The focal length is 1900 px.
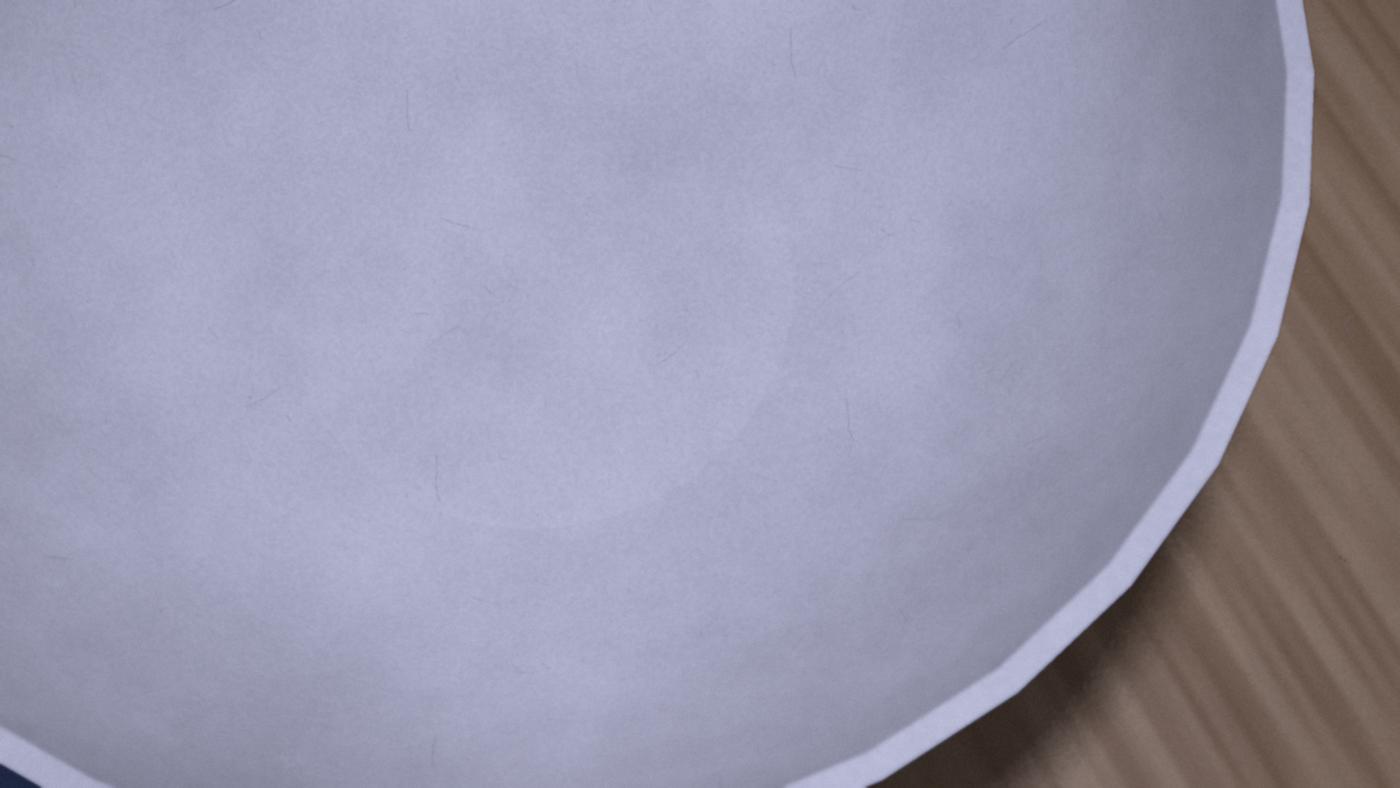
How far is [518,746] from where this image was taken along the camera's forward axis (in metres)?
0.24

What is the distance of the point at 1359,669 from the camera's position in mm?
269

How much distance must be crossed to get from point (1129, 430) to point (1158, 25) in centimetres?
5.6

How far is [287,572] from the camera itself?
262mm

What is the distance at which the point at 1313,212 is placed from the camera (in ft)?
0.96

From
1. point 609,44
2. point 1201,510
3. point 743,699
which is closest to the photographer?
point 743,699

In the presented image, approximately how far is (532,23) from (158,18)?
57 millimetres

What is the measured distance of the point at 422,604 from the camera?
0.867ft

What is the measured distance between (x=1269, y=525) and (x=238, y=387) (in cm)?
15.1

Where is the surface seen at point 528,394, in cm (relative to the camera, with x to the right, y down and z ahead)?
(-2.5, 0.0, 27.9)

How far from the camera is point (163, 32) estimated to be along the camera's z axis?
28.2 centimetres

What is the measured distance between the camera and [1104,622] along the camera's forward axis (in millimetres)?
271

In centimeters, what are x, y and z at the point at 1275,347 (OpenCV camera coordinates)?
(8.6, -0.7, 28.5)

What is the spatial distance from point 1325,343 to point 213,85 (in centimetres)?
17.2

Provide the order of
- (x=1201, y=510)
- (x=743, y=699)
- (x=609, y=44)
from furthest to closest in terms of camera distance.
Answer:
(x=609, y=44)
(x=1201, y=510)
(x=743, y=699)

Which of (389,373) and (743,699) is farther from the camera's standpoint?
(389,373)

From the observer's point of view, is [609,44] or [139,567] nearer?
[139,567]

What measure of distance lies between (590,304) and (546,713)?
0.07 m

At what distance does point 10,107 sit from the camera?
0.874 ft

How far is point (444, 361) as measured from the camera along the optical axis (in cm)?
28.1

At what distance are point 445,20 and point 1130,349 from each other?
123 millimetres

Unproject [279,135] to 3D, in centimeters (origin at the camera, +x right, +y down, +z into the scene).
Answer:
(-6.4, -4.0, 29.1)

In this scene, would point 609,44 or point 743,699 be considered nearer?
point 743,699
